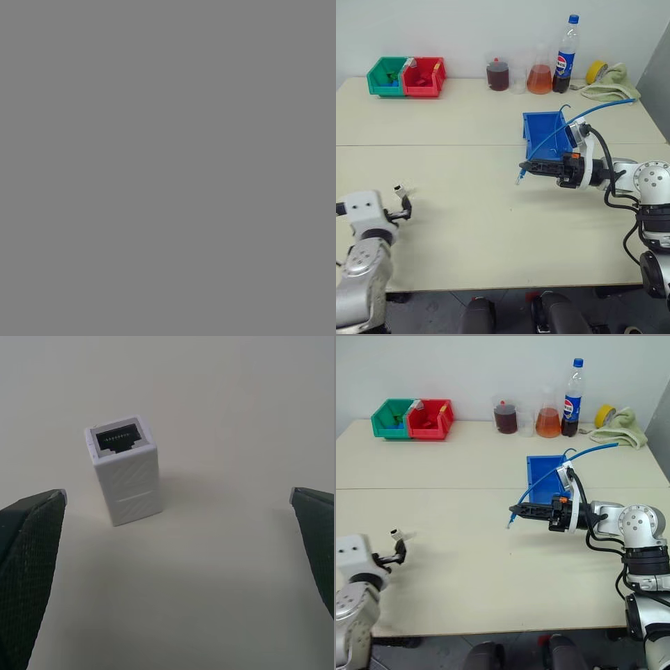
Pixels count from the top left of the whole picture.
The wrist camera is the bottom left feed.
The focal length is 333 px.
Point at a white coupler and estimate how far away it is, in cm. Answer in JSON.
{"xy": [124, 468], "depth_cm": 10.1}
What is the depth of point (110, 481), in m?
0.103
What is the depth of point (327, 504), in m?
0.080
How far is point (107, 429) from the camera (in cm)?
10.4
